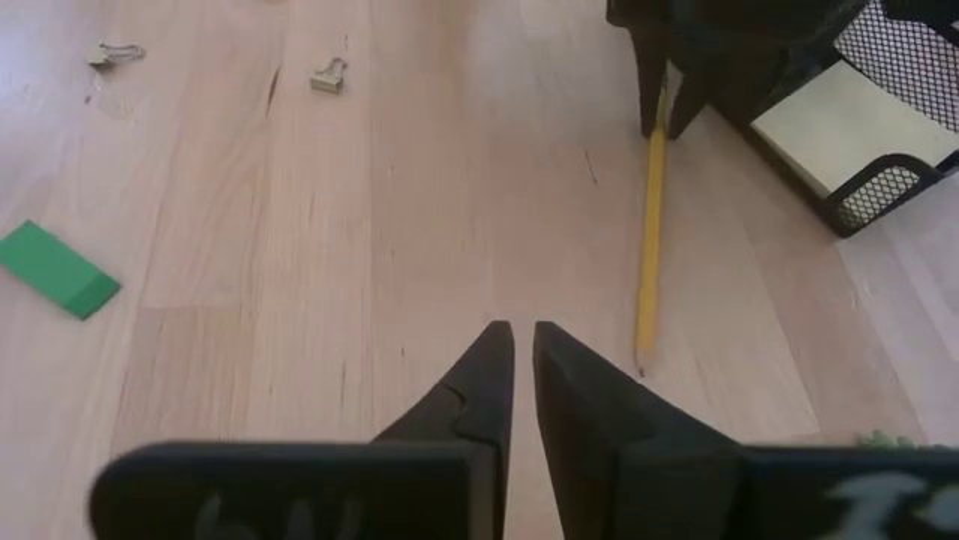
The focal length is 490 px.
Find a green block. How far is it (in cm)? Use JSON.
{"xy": [59, 270], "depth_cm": 19.6}
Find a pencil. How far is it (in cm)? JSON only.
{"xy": [648, 225], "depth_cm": 24.3}
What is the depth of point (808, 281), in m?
0.238
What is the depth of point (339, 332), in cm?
20.2
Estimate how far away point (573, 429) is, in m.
0.078
